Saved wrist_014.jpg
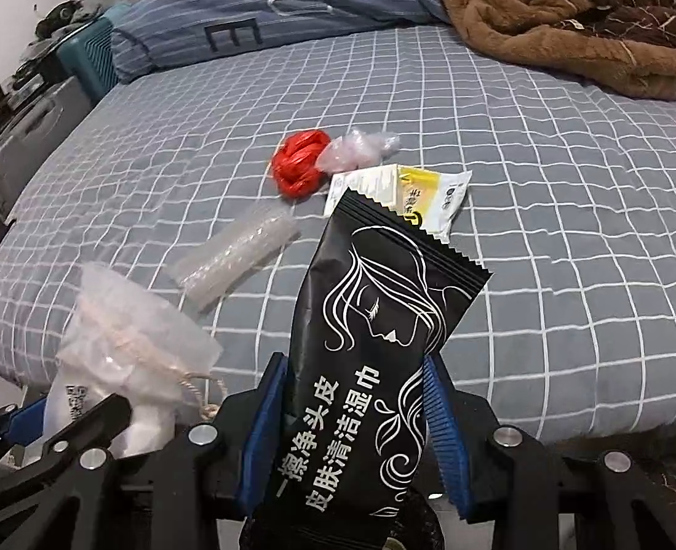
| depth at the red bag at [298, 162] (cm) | 40.4 |
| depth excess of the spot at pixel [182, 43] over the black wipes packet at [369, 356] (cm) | 73.5 |
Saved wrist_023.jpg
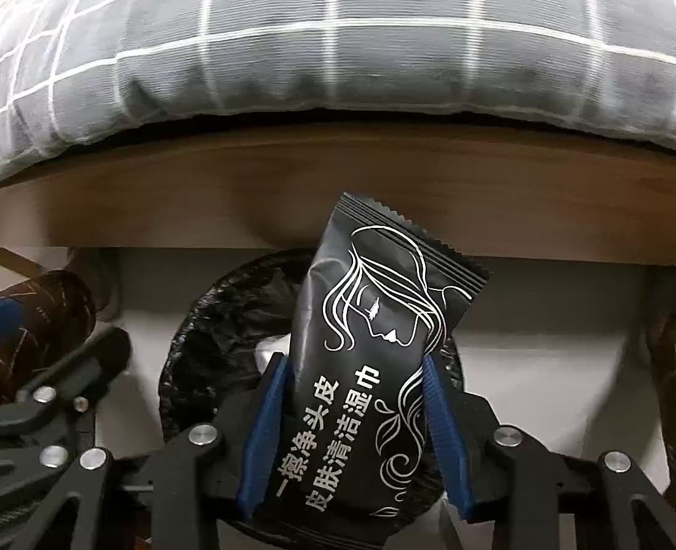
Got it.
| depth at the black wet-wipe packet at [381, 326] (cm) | 11.6 |
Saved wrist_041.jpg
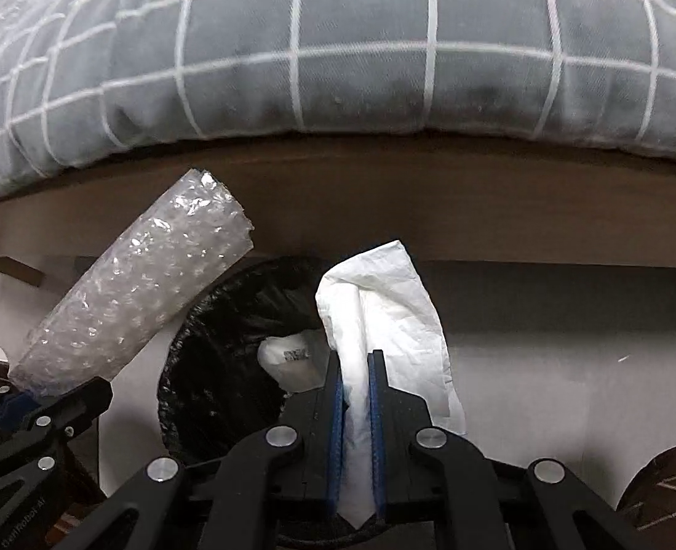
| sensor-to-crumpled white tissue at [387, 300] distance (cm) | 13.0 |
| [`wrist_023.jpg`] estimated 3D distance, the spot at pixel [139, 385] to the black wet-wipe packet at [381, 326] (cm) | 66.3 |
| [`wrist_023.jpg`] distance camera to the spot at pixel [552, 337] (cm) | 51.6 |
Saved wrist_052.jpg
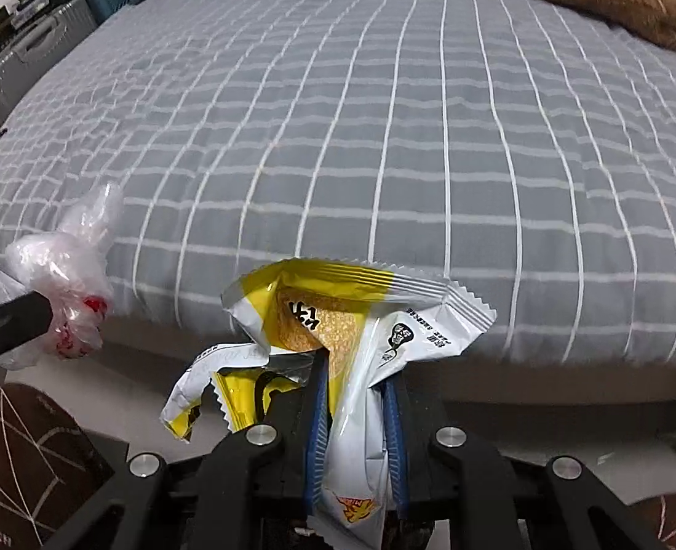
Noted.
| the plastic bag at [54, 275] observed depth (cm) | 13.4 |
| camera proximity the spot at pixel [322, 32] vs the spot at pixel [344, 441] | spot at pixel [344, 441] |
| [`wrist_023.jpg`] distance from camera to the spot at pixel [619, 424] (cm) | 45.4 |
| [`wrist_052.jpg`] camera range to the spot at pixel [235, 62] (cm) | 41.9 |
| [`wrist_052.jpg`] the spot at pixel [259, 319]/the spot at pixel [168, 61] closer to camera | spot at pixel [259, 319] |
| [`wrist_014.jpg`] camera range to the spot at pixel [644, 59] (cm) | 40.2 |
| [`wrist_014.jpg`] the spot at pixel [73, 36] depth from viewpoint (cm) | 83.2 |
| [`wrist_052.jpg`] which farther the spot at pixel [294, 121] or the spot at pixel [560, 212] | spot at pixel [294, 121] |
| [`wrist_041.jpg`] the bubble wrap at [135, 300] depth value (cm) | 13.7 |
